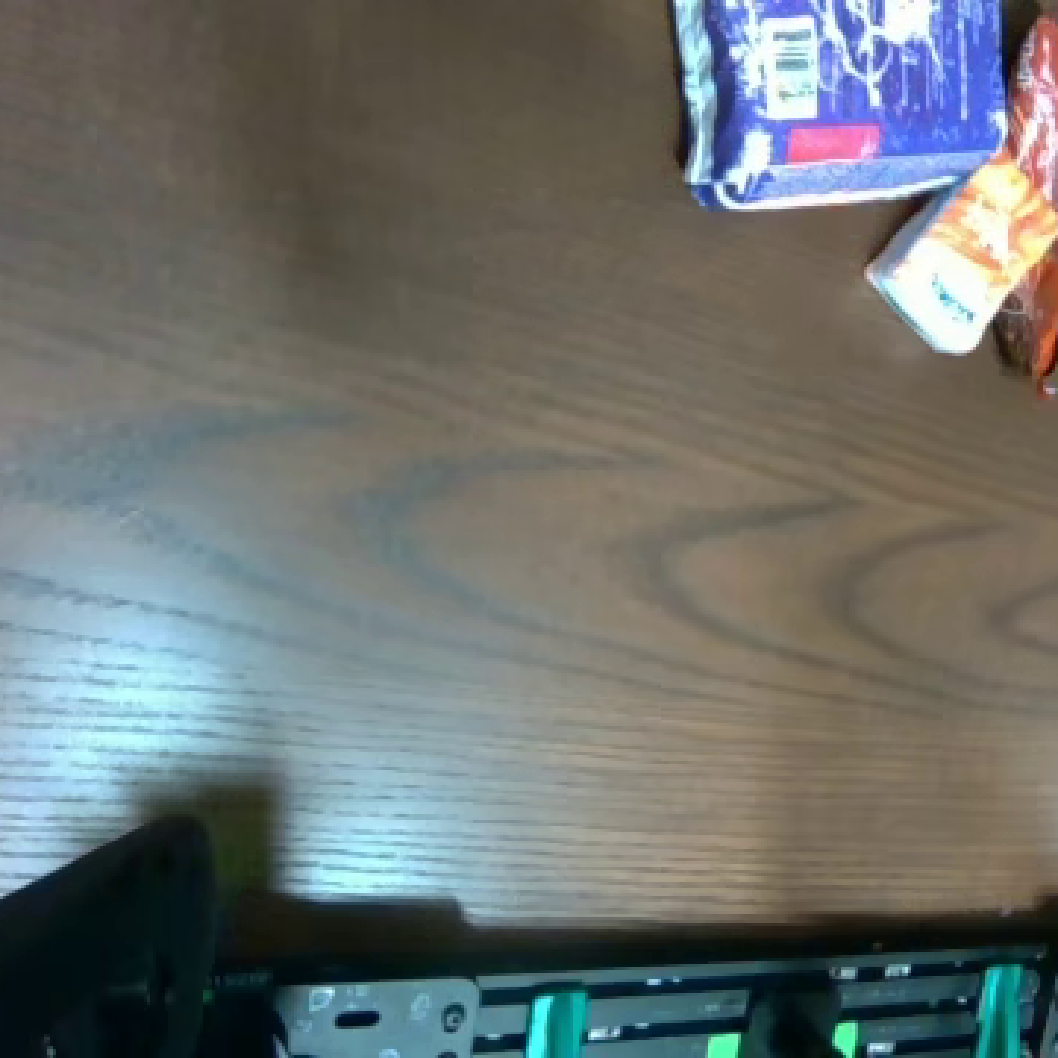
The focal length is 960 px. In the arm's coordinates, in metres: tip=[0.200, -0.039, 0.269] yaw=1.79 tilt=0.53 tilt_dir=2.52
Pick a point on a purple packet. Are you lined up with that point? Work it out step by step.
Purple packet: at (847, 92)
Spot straight below the gripper: (357, 542)
Error right in the picture ≈ 0.169 m
Error up in the picture ≈ 0.166 m
Picture right, in the arm's axes = (cos(yaw), sin(yaw)) = (cos(1.79), sin(1.79)) = (-0.217, 0.976)
Picture up, in the arm's axes = (-sin(yaw), cos(yaw)) = (-0.976, -0.217)
Move = error right × picture right + error up × picture up = 0.169 × (-0.217, 0.976) + 0.166 × (-0.976, -0.217) = (-0.199, 0.129) m
Target = tip + move = (0.200, -0.039) + (-0.199, 0.129) = (0.001, 0.090) m
Distance to move = √((-0.199)² + 0.129²) = 0.237 m
Lined up (within 0.02 m)? 0.237 ≥ 0.02, so no
